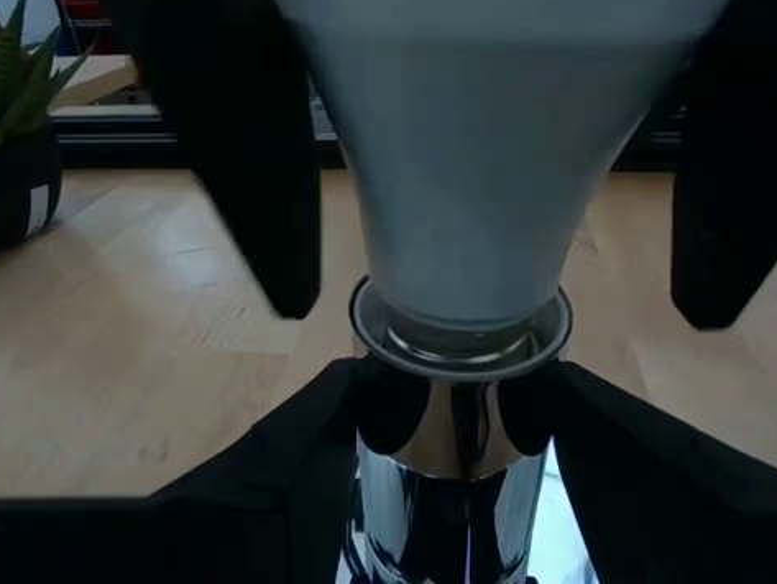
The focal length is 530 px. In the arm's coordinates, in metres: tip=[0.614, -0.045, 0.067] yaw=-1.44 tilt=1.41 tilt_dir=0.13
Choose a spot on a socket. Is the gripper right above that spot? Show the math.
Socket: at (449, 428)
Going straight down, the gripper lands at: (448, 552)
Error right in the image ≈ -0.003 m
Error up in the image ≈ -0.023 m (measured in the arm's xy plane; from this camera angle, the point appears above the landing spot)
Image right, in the arm's axes = (cos(yaw), sin(yaw)) = (cos(-1.44), sin(-1.44)) = (0.130, -0.991)
Image up, in the arm's axes = (-sin(yaw), cos(yaw)) = (0.991, 0.130)
Move = error right × image right + error up × image up = -0.003 × (0.130, -0.991) + (-0.023) × (0.991, 0.130) = (-0.023, 0.000) m
New position = tip + move = (0.614, -0.045) + (-0.023, 0.000) = (0.591, -0.045) m
Length of the move = √((-0.023)² + 0.000²) = 0.023 m
Lined up (within 0.02 m)? 0.023 ≥ 0.02, so no
